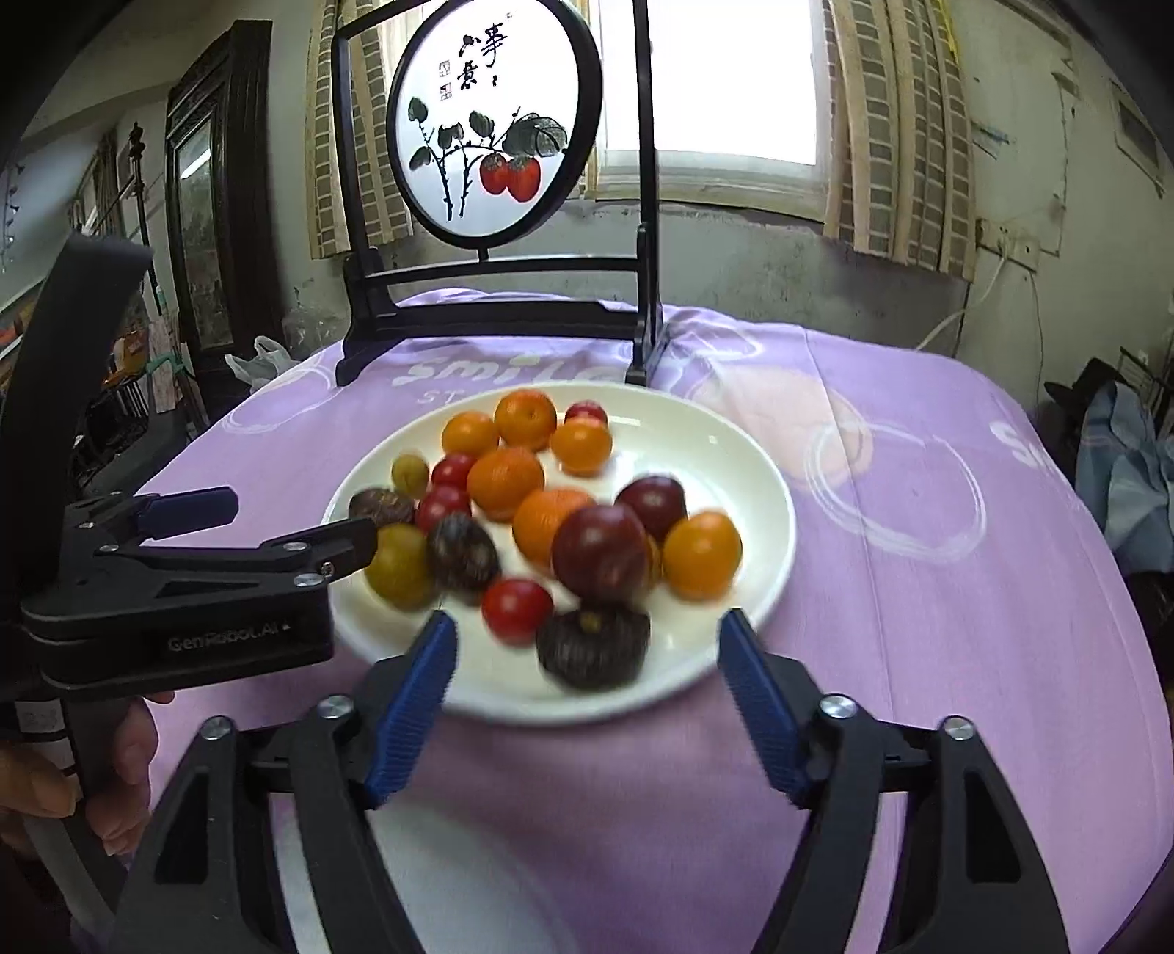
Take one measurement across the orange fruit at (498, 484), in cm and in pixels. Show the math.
Actual size ~ 4.2 cm
Opposite edges: (478, 505), (532, 452)
Size in the image = sqrt((532 - 478)**2 + (505 - 452)**2) = 76 px
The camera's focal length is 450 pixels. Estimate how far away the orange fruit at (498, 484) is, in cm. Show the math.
Distance from the camera = focal length * actual size / size in the image = 450 * 4.2 / 76 = 24.9 cm
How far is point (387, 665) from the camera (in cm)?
8.8
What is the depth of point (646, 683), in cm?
14.6
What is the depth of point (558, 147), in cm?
28.5
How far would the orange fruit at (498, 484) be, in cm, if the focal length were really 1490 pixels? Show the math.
Distance from the camera = focal length * actual size / size in the image = 1490 * 4.2 / 76 = 82.3 cm
